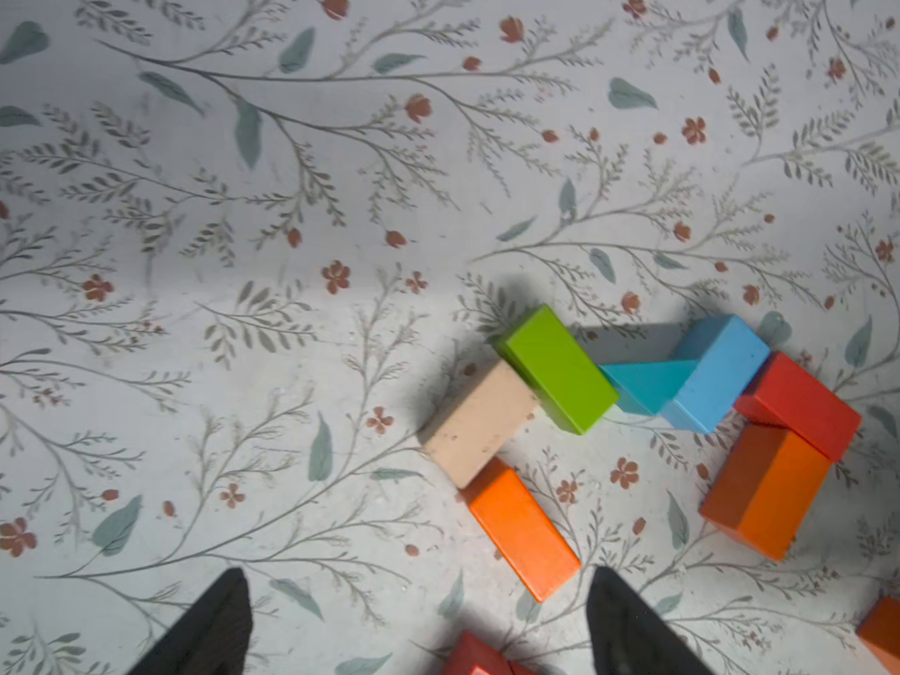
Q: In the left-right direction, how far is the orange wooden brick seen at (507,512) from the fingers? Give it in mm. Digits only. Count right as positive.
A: 45
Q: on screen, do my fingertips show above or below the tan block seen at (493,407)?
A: Below
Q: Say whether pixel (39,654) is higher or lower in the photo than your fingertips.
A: Lower
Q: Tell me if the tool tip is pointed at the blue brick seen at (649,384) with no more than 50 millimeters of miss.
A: No
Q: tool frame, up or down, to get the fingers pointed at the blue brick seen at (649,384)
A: down
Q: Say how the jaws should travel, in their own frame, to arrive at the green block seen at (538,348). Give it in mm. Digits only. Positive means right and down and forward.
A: (62, 20, 138)
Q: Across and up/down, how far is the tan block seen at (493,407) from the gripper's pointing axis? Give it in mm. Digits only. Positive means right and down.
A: (39, 43)
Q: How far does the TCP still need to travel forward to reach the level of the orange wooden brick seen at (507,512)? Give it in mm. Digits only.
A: 98
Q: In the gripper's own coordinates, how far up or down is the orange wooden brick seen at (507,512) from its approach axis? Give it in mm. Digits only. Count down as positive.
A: 85
